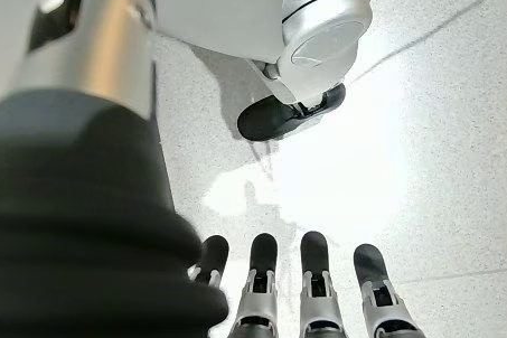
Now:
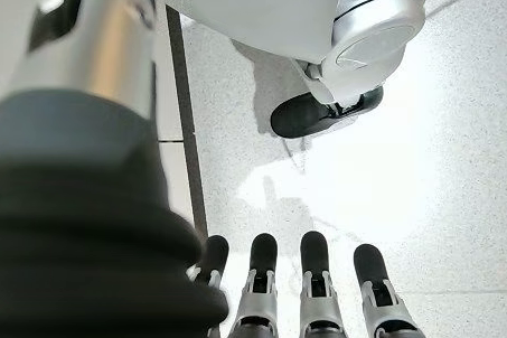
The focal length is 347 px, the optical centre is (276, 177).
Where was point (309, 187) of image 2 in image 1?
[281, 188]
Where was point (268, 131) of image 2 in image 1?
[236, 135]
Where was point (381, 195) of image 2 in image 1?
[351, 191]
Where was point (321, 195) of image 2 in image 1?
[294, 195]
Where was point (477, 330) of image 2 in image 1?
[452, 314]
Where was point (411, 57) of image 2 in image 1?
[366, 55]
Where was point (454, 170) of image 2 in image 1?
[418, 161]
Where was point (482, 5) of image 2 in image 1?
[431, 2]
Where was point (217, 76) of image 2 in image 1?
[180, 84]
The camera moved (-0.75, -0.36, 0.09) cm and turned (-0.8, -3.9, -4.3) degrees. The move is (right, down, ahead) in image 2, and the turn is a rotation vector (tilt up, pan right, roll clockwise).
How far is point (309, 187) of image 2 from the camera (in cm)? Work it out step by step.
Match in image 1: (281, 188)
Lens distortion: small
With the camera's turn undone = (281, 188) rotated by (0.8, 3.9, 4.3) degrees = (304, 184)
Disparity in x = 304 - 309 = -5 px, too small to triangulate
Estimated depth ~ 58.9 cm
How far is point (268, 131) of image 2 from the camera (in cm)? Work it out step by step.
Match in image 1: (236, 135)
Lens distortion: small
With the camera's turn undone = (236, 135) rotated by (0.8, 3.9, 4.3) degrees = (263, 128)
Disparity in x = 263 - 268 = -5 px, too small to triangulate
Estimated depth ~ 59.4 cm
